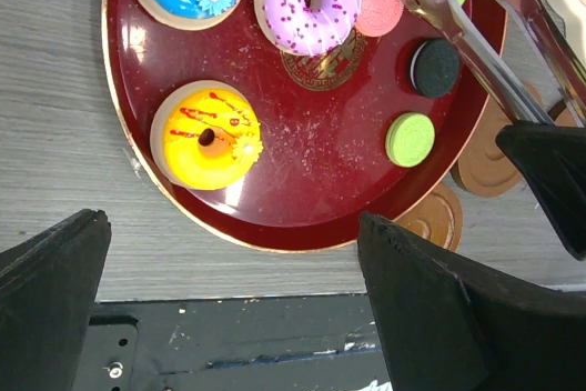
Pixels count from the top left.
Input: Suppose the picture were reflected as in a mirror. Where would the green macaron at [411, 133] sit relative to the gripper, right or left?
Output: left
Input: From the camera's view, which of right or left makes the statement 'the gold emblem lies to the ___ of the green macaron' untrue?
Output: right
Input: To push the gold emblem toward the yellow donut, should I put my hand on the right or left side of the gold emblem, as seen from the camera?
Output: right
